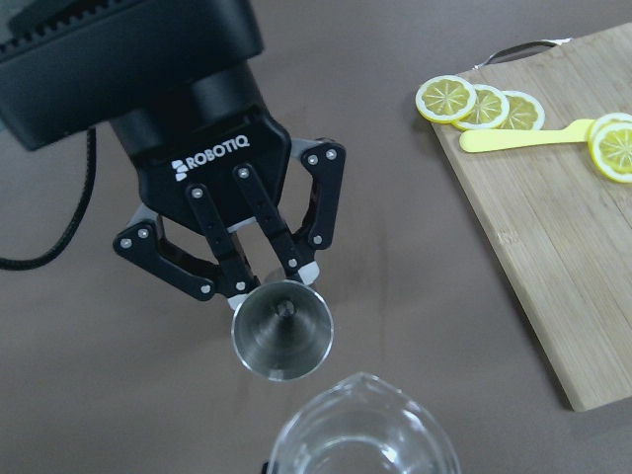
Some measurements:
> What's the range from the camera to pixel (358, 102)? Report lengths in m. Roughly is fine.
0.49 metres
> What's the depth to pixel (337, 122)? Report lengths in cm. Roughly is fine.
48 centimetres
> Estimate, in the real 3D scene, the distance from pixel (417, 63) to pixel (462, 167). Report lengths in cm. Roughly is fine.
15 centimetres
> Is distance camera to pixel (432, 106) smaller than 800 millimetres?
yes
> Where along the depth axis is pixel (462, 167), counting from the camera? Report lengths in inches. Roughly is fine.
17 inches
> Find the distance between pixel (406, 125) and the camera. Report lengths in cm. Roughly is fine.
47 centimetres
